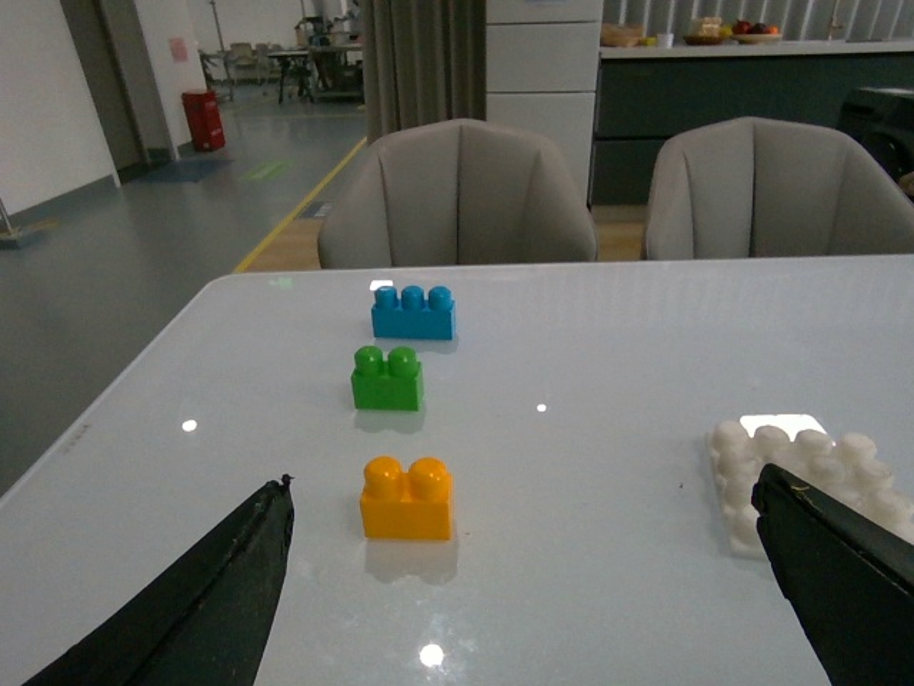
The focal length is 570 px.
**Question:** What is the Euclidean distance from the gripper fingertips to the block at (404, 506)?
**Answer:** roughly 12.5 in

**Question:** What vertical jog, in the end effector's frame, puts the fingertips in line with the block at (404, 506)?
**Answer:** down by 8.9 in

